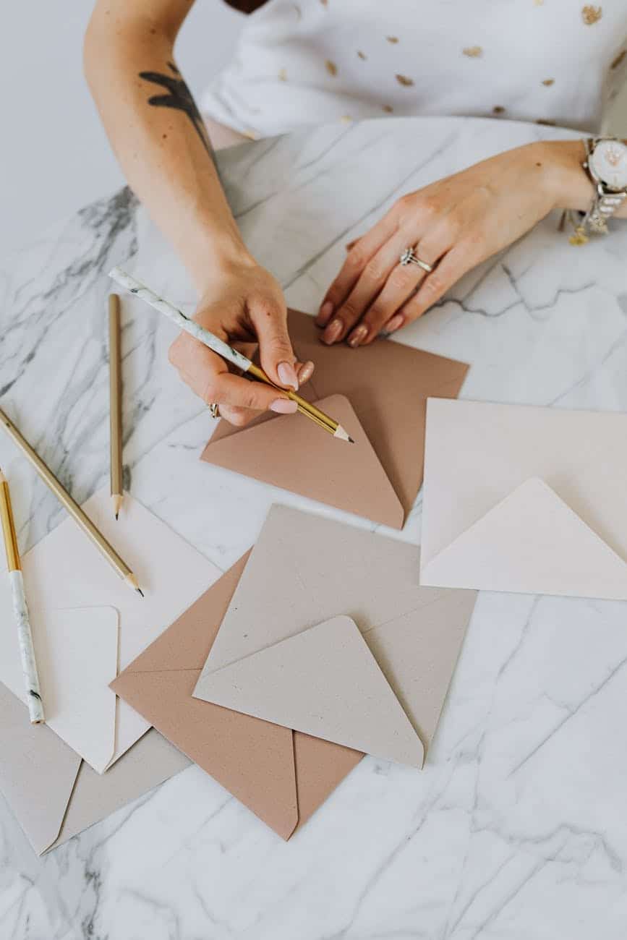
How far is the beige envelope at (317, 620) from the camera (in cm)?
56.9
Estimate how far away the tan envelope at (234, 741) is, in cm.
53.5
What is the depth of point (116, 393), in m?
0.688
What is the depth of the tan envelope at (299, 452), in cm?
66.4
